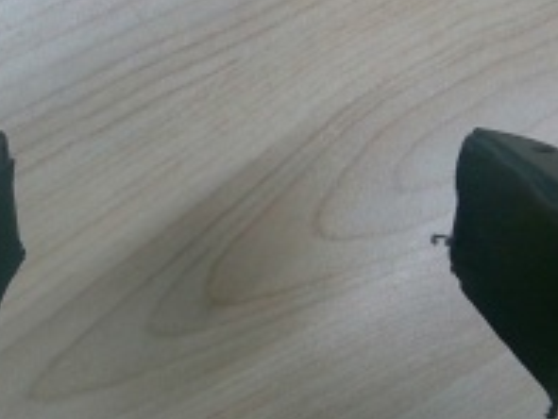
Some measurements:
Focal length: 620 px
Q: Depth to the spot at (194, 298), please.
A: 5.6in
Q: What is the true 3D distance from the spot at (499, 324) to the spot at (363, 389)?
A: 2.2in
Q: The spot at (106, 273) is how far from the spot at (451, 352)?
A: 3.3in
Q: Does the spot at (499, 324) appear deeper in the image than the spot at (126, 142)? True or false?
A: false
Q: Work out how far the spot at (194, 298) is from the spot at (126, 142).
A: 1.6in
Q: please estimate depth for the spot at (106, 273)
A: 5.5in
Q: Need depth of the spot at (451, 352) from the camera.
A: 6.0in
